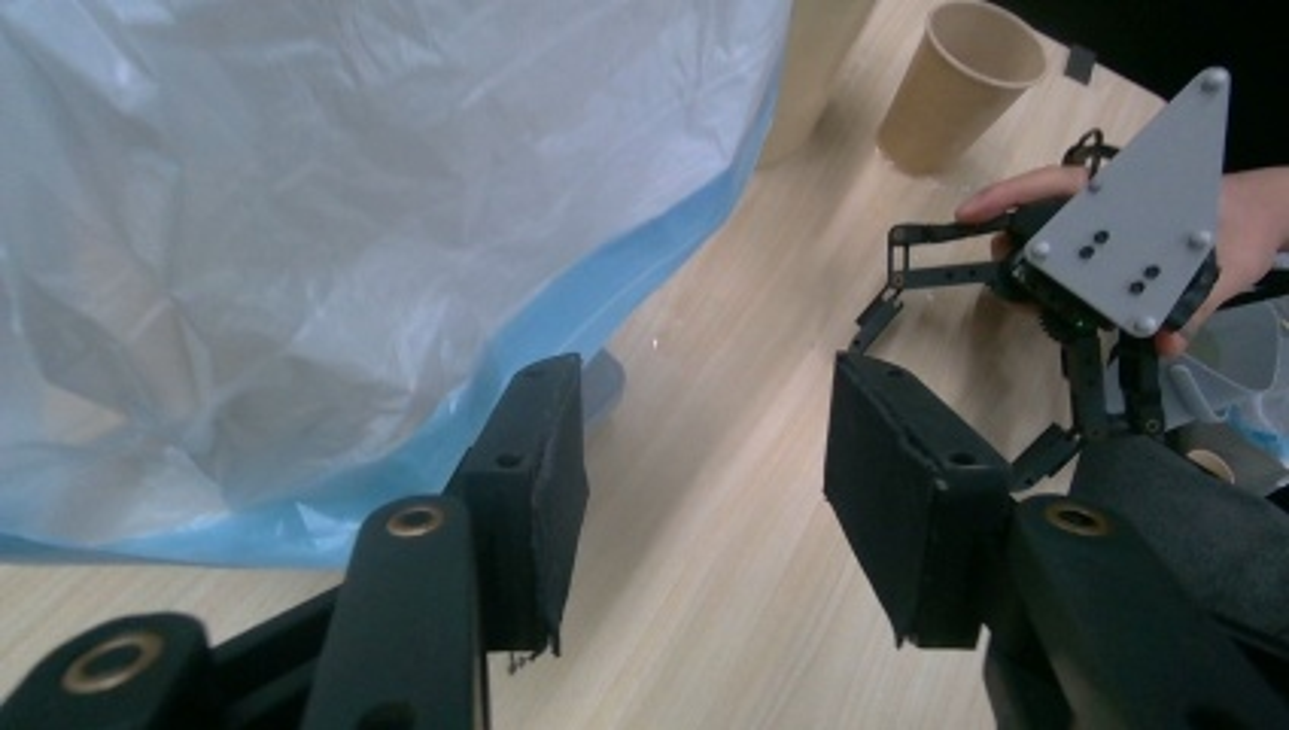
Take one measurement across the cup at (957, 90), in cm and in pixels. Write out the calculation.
Actual size ≈ 6.0 cm
Edges: (917, 49), (989, 124)
Apparent size = √((989 − 917)² + (124 − 49)²) = 104 px
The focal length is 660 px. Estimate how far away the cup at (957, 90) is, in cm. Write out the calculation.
Depth = focal length × actual size / apparent size = 660 × 6.0 / 104 = 38.1 cm
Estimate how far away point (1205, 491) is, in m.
0.41
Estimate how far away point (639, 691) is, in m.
0.26
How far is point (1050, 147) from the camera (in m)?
0.47
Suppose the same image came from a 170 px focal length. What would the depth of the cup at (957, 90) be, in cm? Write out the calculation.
Depth = focal length × actual size / apparent size = 170 × 6.0 / 104 = 9.8 cm
